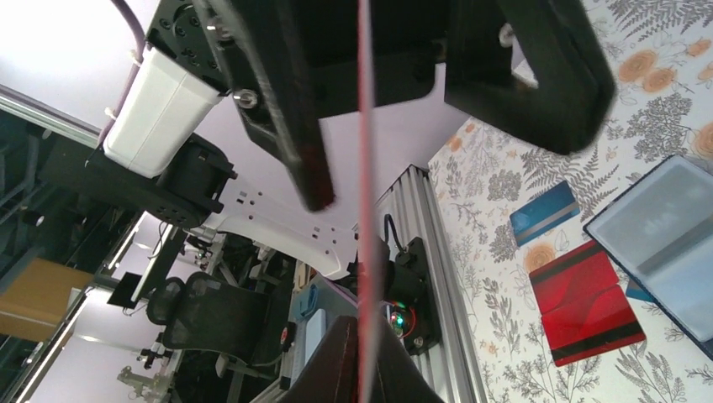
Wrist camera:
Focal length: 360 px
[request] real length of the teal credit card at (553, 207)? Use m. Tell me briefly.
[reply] 0.083 m.
